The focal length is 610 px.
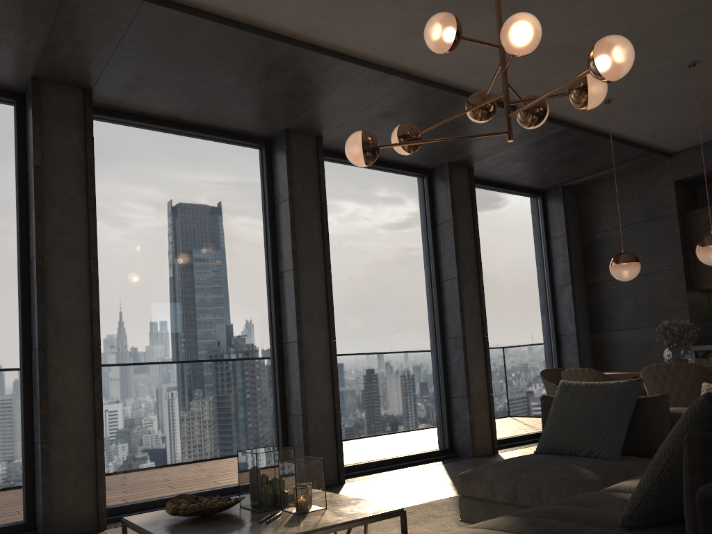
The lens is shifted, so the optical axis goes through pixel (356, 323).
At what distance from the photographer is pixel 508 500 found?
3.04 metres

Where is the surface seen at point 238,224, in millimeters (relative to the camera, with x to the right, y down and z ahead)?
(-986, -834, 5169)

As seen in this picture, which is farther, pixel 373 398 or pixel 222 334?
pixel 373 398

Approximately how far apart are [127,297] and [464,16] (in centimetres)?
302

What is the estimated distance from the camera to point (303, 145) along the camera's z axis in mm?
5314

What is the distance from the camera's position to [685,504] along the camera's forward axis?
162 centimetres

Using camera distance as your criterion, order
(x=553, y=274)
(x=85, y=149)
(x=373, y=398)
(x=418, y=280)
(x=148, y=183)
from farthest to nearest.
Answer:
(x=553, y=274) > (x=418, y=280) > (x=373, y=398) > (x=148, y=183) > (x=85, y=149)

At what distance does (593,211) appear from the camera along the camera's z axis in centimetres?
746

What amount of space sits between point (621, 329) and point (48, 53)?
20.6ft

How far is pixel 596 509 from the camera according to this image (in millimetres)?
2104

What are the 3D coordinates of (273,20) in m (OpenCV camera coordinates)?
(-0.50, -1.82, 3.70)

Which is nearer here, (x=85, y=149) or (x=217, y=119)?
(x=85, y=149)

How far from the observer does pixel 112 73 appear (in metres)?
4.09

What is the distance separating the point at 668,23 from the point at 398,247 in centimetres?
295

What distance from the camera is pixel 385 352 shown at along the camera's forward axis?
5.94 m

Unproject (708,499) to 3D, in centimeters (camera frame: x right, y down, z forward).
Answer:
(84, 42, 146)

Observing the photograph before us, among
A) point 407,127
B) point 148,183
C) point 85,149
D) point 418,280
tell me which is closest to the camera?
point 407,127

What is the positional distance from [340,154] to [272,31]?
2057 mm

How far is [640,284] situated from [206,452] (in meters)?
5.12

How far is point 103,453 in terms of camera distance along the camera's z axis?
407 centimetres

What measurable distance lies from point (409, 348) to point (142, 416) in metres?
2.68

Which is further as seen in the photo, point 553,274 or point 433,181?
point 553,274

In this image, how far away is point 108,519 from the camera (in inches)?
166
